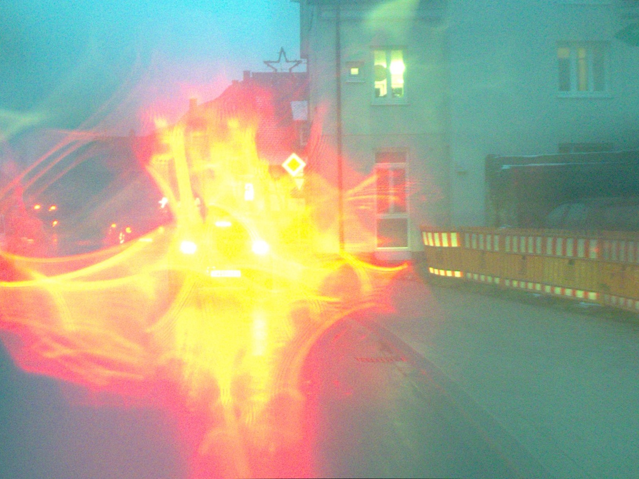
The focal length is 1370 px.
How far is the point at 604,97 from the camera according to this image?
35.0 meters

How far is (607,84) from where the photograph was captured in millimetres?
35106

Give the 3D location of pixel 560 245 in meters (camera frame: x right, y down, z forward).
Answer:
(3.50, 0.09, 19.83)

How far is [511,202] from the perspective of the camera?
1094 inches

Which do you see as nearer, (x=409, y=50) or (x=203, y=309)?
(x=203, y=309)

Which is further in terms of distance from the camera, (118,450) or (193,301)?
(193,301)

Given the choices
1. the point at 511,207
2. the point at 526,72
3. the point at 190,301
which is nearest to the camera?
the point at 190,301

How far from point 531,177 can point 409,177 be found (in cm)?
595

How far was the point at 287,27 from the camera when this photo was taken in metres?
44.5

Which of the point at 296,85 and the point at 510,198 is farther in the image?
the point at 296,85

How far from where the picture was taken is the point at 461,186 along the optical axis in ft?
115

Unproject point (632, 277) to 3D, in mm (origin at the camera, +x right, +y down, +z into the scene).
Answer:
(3947, 477, 17181)

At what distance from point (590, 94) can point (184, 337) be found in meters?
16.1

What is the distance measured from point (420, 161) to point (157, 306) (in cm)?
1370

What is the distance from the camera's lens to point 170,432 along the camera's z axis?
30.7ft

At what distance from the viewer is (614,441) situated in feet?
28.3

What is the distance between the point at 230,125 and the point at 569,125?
1376 cm

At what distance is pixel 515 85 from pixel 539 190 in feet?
18.1

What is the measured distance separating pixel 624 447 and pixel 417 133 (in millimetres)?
26963

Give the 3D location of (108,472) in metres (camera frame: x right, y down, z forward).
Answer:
(-1.20, 1.32, 7.82)

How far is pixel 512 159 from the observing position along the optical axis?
28.4 meters

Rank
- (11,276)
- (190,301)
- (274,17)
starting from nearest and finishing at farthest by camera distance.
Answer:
(190,301), (11,276), (274,17)

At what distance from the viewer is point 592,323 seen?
56.0ft
